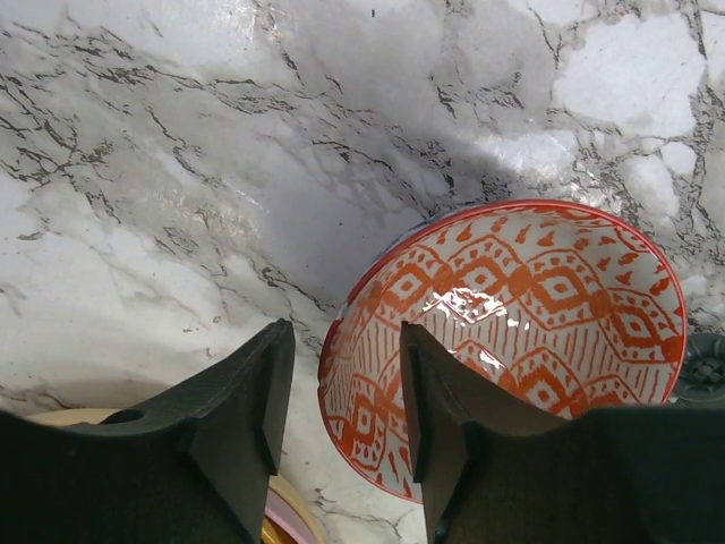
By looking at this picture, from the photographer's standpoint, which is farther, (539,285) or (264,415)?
(539,285)

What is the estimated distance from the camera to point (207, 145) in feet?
0.515

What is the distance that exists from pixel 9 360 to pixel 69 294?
4.6 centimetres

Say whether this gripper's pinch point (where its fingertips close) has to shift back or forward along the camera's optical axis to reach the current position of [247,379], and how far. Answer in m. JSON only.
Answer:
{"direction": "back", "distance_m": 0.055}

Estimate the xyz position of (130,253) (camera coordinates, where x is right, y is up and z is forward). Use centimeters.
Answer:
(-9.2, 0.9, 17.2)

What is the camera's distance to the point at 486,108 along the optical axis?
0.159 metres

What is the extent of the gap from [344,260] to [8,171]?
0.409 feet

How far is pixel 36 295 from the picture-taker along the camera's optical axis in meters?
0.176

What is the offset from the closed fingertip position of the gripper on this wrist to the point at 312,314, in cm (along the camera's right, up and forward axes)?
(-1.6, 0.3, 4.0)

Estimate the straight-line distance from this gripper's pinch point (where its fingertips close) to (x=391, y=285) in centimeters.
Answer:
2.9

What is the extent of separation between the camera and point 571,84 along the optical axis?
15.7 centimetres

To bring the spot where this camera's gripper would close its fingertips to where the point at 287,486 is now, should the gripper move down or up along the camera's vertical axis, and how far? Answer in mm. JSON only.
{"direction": "down", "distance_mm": 76}

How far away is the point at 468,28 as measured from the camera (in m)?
0.148

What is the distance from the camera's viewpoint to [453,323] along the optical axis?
0.611ft

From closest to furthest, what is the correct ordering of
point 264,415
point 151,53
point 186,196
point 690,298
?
1. point 264,415
2. point 151,53
3. point 186,196
4. point 690,298

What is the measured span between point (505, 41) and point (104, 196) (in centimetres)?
15.3

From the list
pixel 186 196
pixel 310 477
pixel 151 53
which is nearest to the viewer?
pixel 151 53

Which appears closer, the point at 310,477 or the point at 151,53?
the point at 151,53

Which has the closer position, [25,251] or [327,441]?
[25,251]

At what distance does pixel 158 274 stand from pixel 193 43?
8.6 centimetres

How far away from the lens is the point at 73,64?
14.3 centimetres

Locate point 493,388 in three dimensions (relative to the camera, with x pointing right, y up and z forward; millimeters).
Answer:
(26, -22, 90)

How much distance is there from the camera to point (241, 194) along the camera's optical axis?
0.543 ft

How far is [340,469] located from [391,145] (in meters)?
0.164

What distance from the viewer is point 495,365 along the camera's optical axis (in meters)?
0.191

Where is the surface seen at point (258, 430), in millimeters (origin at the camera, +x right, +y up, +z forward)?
(-25, -35, 101)

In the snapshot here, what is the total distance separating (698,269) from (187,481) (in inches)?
8.63
